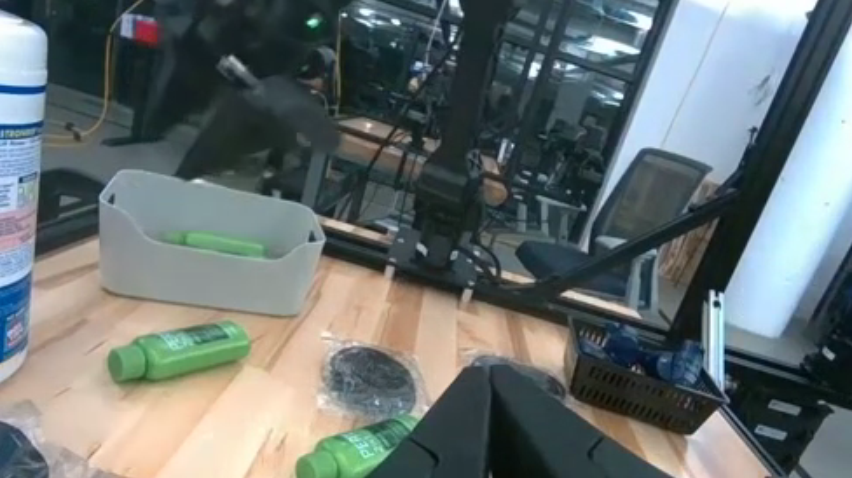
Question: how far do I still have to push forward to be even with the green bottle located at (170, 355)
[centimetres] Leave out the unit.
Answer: 25.9

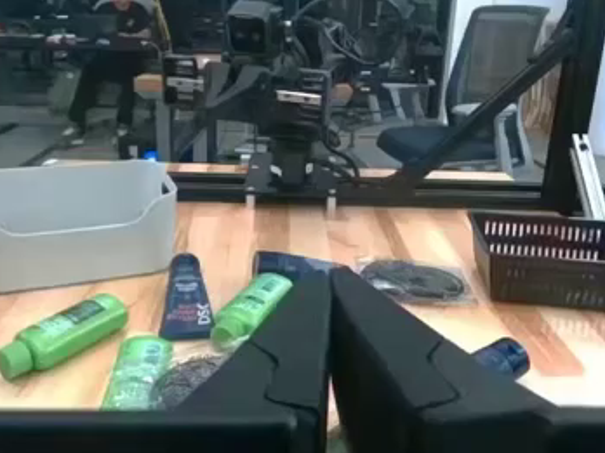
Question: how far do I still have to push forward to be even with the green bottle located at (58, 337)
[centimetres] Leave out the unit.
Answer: 24.8

